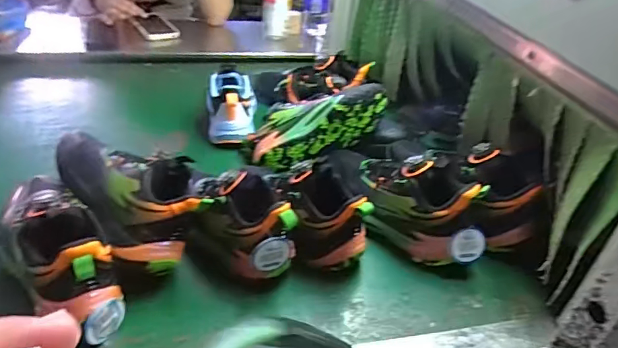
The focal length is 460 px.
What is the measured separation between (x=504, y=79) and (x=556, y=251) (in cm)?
23.7

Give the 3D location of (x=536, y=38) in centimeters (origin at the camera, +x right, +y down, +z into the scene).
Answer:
(27.3, -16.1, 55.3)

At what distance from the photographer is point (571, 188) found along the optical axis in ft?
1.730

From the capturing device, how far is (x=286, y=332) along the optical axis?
304 mm

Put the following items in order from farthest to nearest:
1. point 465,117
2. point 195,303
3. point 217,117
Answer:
point 217,117
point 465,117
point 195,303

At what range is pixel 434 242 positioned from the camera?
0.619 meters

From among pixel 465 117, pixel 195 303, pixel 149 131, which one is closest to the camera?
pixel 195 303

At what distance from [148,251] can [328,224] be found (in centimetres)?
21.5

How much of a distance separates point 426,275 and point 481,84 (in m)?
0.287

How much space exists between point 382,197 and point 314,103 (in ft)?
0.690

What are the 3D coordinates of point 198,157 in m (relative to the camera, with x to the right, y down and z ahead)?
(-0.192, -0.029, 0.801)

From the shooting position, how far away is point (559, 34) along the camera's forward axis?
522 millimetres

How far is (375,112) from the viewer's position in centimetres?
76.6

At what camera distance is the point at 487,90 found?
666 millimetres

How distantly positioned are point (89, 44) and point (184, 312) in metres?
0.855

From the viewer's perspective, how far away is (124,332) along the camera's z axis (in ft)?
1.632

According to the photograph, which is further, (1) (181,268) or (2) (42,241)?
(1) (181,268)

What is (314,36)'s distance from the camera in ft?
4.218

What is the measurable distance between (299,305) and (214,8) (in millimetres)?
928

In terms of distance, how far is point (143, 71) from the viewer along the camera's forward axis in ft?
3.665

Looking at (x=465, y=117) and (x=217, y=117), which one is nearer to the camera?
(x=465, y=117)

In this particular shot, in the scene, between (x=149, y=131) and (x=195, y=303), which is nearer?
(x=195, y=303)

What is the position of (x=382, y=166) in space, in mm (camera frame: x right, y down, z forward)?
(107, -10, 679)
